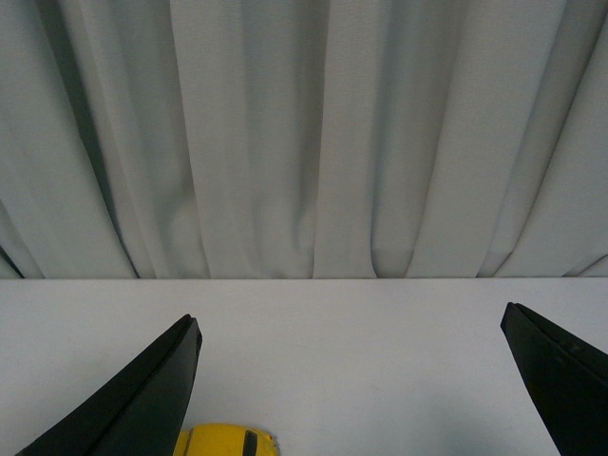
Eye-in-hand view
Query: I need to center on the yellow toy car at (x=245, y=442). Shift left or right?
Result: For the yellow toy car at (x=245, y=442), it's left.
Query: Looking down the gripper's axis, how far ahead of the tips is the yellow toy car at (x=245, y=442)? Use cm. No need to be exact.
Result: About 10 cm.
Query: What up/down adjustment of the end effector, in its own frame, centers it on the yellow toy car at (x=245, y=442)? Use cm. No need to be exact.
Result: Roughly 23 cm down.
